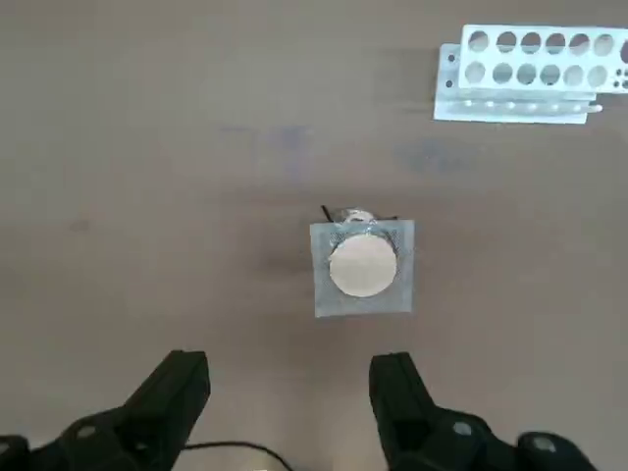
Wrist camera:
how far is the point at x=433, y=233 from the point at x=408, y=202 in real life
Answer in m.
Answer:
0.064 m
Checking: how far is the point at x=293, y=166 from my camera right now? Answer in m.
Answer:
0.570 m
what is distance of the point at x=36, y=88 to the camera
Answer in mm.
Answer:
545 mm
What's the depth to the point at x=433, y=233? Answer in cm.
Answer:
59.5 cm
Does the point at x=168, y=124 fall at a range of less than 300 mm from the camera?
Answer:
no
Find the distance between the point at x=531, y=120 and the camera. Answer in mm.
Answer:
544 mm
